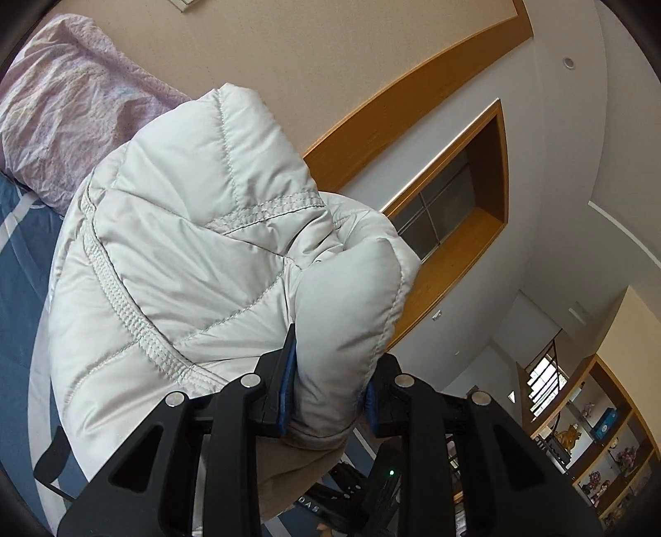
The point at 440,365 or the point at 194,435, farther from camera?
the point at 440,365

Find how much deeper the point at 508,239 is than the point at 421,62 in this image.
1202 mm

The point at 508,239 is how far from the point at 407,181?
1578 mm

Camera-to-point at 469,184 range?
1616 mm

